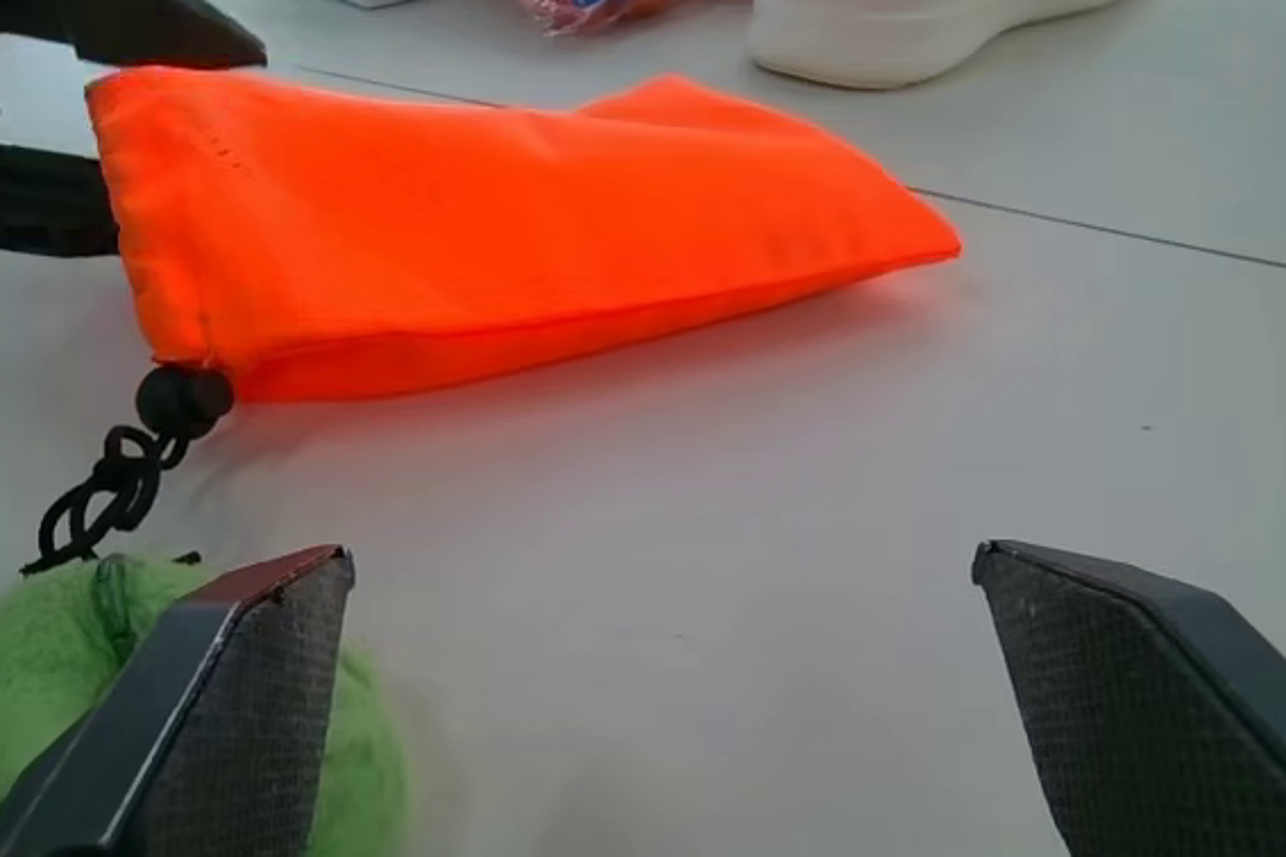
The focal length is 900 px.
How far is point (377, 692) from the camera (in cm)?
13.4
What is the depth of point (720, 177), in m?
0.23
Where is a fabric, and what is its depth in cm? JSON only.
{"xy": [323, 243], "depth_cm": 20.1}
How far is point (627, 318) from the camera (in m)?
0.21
